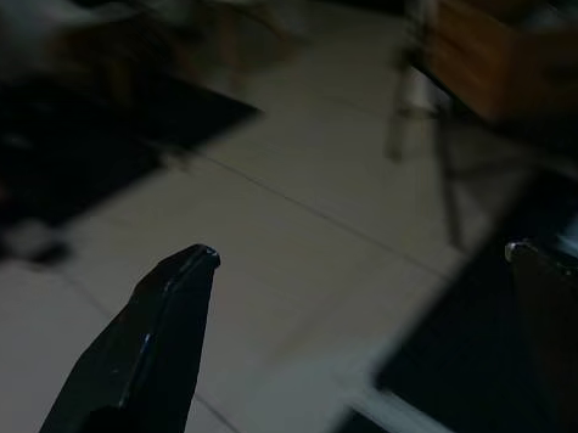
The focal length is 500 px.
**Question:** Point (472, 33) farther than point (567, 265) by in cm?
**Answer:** approximately 82.6 cm

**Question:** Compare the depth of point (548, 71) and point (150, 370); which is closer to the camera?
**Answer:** point (150, 370)

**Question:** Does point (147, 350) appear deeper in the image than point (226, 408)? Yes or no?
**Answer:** no

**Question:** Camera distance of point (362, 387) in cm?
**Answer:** approximately 101.1 cm

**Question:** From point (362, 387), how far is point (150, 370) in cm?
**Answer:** approximately 100.3 cm

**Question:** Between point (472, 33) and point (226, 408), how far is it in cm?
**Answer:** approximately 86.9 cm

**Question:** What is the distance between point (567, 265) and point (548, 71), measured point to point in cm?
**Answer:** approximately 93.2 cm

